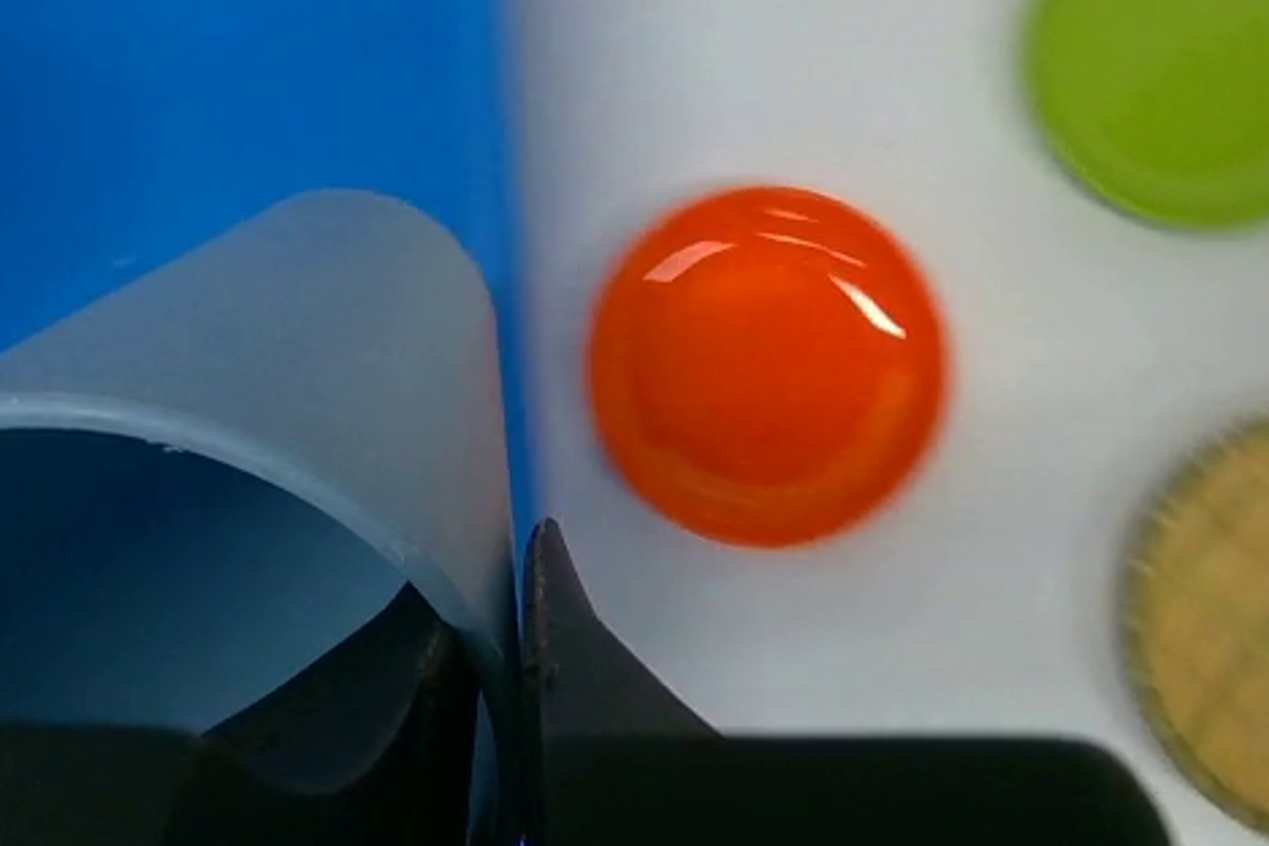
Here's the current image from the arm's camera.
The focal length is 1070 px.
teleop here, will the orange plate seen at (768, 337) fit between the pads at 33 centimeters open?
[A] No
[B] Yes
B
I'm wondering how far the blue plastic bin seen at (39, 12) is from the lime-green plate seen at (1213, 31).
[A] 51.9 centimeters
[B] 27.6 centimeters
A
